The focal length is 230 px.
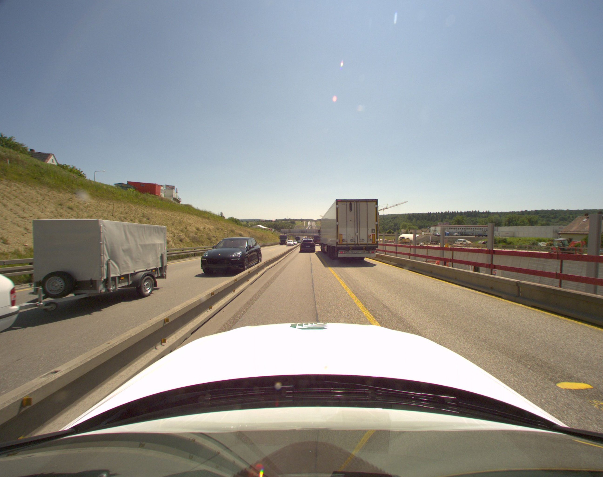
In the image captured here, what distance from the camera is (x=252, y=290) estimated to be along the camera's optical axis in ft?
22.4

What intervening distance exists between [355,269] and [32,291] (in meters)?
10.2

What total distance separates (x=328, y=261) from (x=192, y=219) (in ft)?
112

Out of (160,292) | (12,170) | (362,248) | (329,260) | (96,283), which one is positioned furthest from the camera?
(12,170)

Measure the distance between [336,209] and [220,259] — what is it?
7.11 metres

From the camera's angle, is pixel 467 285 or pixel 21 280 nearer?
pixel 21 280

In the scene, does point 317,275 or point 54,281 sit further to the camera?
point 317,275

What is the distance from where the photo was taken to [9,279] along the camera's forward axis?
342cm

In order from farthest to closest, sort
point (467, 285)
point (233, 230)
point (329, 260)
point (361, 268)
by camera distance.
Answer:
point (233, 230), point (329, 260), point (361, 268), point (467, 285)

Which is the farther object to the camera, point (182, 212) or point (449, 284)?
point (182, 212)

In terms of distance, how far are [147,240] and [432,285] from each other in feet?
28.8

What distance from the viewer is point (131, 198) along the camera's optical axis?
29445 millimetres

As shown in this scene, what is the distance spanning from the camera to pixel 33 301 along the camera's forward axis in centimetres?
357

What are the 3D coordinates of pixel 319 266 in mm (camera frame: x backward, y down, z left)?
(-12664, 1597, -750)

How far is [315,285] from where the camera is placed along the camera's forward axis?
293 inches

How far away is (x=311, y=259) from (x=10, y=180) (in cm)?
2270

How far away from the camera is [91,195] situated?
74.4ft

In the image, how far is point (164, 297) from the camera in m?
6.14

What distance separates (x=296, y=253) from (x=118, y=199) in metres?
21.9

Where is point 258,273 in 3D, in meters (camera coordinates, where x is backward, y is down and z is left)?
(-9.07, 1.44, 1.89)

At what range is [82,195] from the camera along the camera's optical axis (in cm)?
2181

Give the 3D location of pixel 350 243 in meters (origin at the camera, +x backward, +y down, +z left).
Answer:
(-13.59, 0.36, -2.68)

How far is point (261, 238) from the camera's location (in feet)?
247
